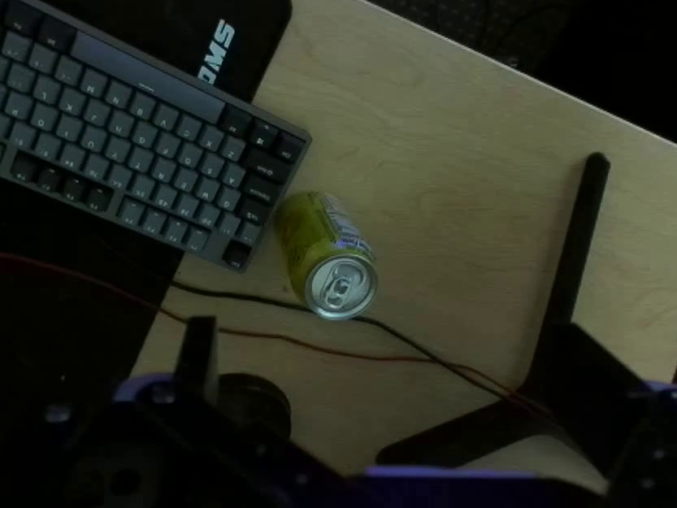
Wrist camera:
Query: what is distance of the surface at column 19, row 84 to the camera
[a] 41.8 centimeters
[b] 65.8 centimeters
Result: a
Query: Of the surface at column 136, row 497 and the surface at column 253, row 400, which sits deeper in the scene?
[a] the surface at column 136, row 497
[b] the surface at column 253, row 400
Result: b
Query: In terms of distance to the camera, which is greater: the surface at column 233, row 254 or the surface at column 80, row 474?
[a] the surface at column 233, row 254
[b] the surface at column 80, row 474
Result: a
Query: I'd like the distance from the camera to the surface at column 591, row 149.
[a] 26.4 centimeters
[b] 57.6 centimeters
[c] 125.3 centimeters
Result: b
Query: I want to know how far the surface at column 394, row 339 is from the camera.
[a] 35.0 centimeters
[b] 61.4 centimeters
Result: b
